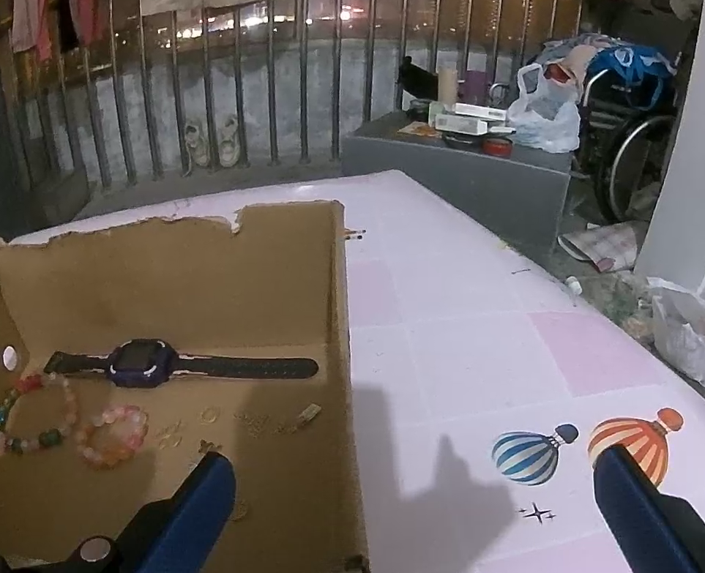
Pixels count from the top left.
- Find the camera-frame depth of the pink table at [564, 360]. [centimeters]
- 30.5 centimeters
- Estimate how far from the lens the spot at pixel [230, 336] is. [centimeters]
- 32.0 centimeters
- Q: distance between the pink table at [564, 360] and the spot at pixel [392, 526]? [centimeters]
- 18.2 centimeters
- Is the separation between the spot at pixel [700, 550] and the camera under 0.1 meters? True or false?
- True
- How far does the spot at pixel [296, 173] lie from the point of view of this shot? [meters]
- 1.963 meters
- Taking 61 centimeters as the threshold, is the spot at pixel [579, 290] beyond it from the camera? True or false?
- True
